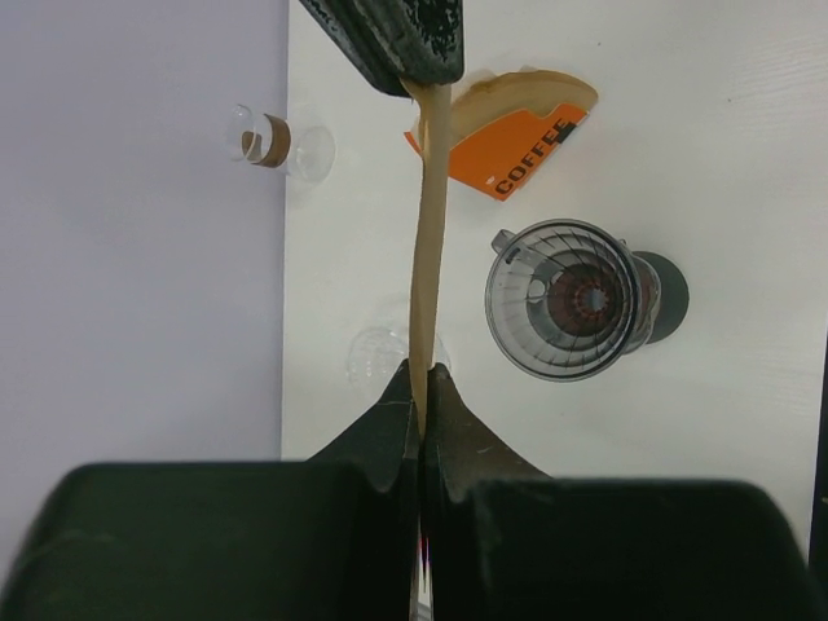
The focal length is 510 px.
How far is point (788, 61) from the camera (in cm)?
41.6
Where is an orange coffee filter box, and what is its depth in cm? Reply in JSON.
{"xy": [512, 117], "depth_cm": 46.7}
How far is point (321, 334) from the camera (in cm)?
77.9
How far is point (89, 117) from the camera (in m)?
0.61
